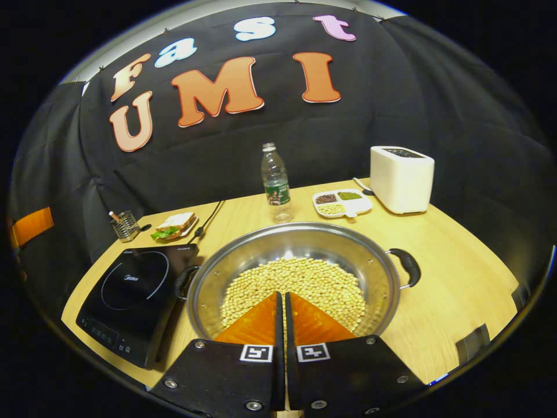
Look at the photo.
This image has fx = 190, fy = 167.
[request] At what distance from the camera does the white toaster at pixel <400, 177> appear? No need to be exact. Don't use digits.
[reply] three hundred seventy-nine millimetres
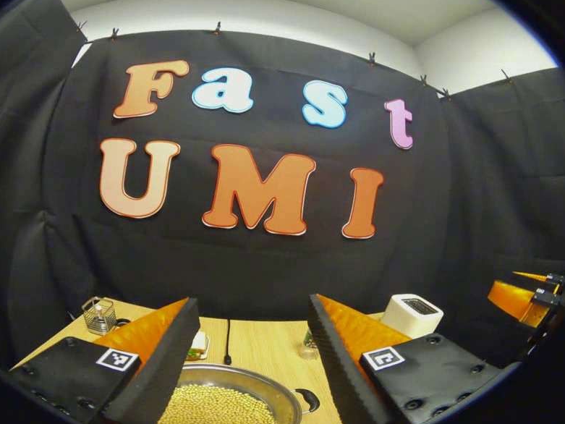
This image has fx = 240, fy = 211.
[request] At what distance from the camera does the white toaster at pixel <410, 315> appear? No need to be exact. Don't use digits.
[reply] five hundred eighty millimetres
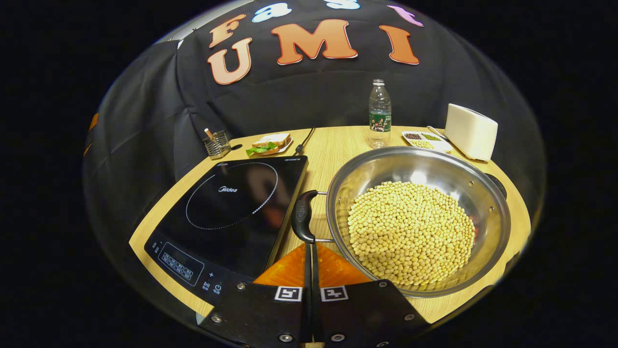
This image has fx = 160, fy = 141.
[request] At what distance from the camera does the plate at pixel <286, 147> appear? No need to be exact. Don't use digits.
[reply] five hundred three millimetres
